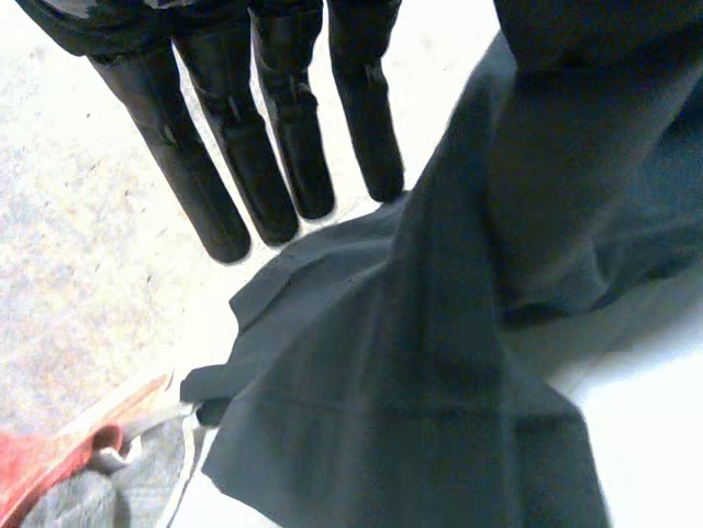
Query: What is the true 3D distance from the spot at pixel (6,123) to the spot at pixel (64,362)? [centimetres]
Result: 31.4 centimetres
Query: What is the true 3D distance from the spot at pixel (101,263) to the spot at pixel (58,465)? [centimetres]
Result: 37.5 centimetres
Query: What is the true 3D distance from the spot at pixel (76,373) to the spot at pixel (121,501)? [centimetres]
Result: 38.7 centimetres
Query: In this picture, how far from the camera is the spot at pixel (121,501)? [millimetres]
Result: 279 millimetres
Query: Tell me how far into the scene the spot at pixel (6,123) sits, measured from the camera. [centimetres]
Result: 52.9 centimetres
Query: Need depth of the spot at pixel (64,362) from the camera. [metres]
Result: 0.583 metres
